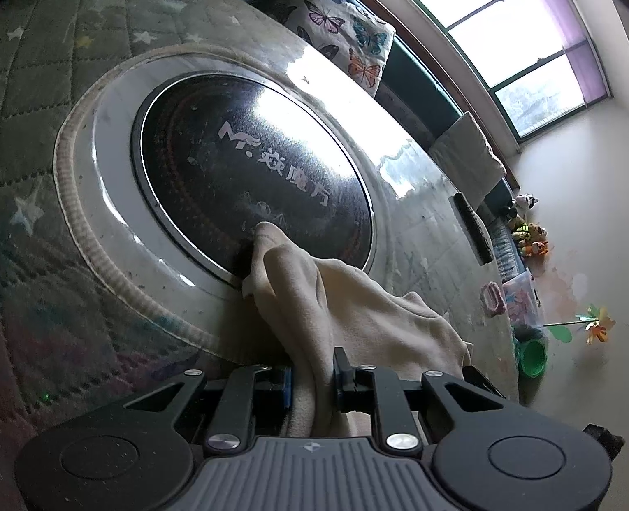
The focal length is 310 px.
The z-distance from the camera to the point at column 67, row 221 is 4.5 inches.
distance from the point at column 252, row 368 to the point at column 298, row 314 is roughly 1.7 inches
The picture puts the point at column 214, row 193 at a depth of 7.6 inches.
